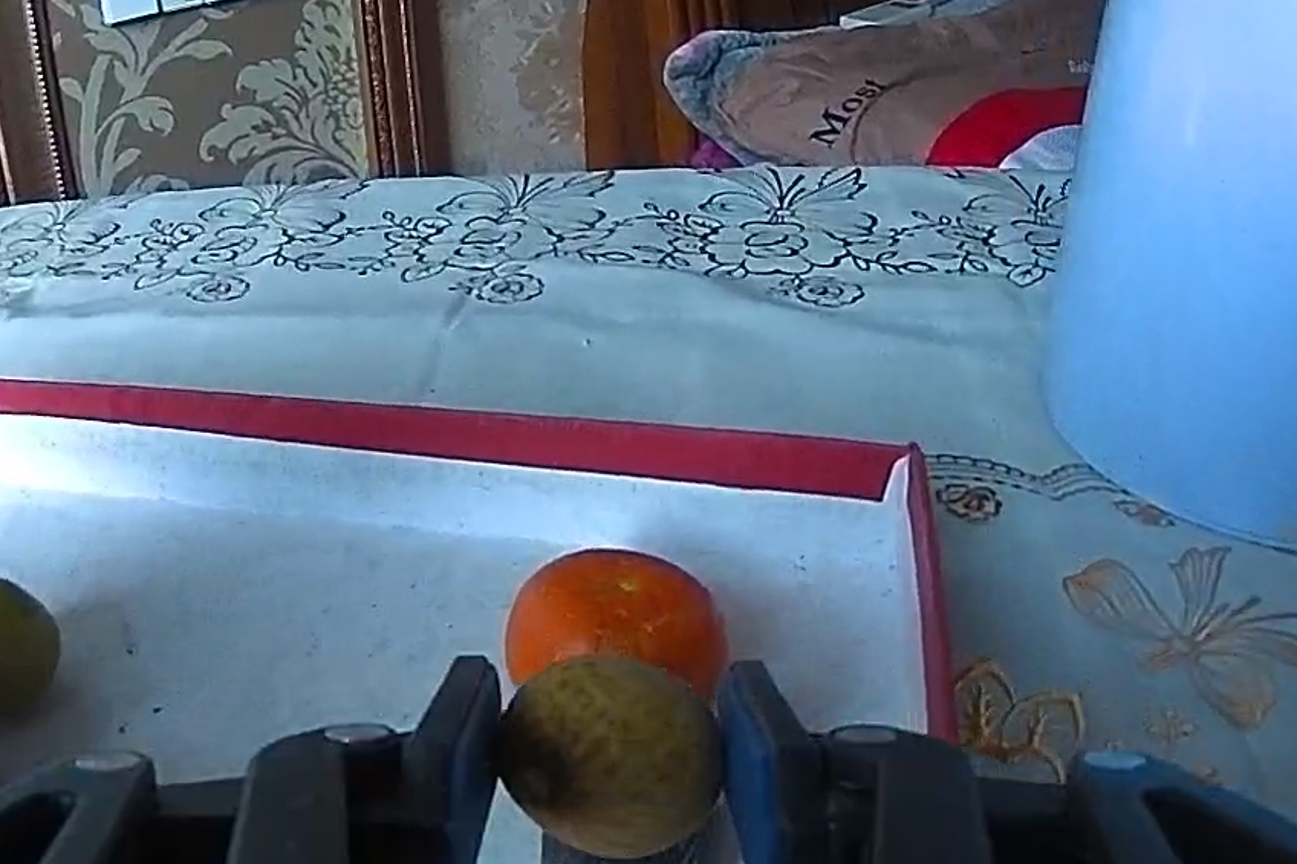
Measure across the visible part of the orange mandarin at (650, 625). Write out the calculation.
Actual size ≈ 4.3 cm
Opposite edges: (510, 609), (727, 634)
Size in the image = sqrt((727 - 510)^2 + (634 - 609)^2) = 218 px
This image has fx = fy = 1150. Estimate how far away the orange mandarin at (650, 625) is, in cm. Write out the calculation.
Depth = focal length * actual size / size in the image = 1150 * 4.3 / 218 = 22.7 cm
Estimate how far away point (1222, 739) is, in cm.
21.3
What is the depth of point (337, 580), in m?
0.273
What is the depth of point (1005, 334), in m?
0.383
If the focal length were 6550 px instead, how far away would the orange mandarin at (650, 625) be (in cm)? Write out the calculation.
Depth = focal length * actual size / size in the image = 6550 * 4.3 / 218 = 129.2 cm
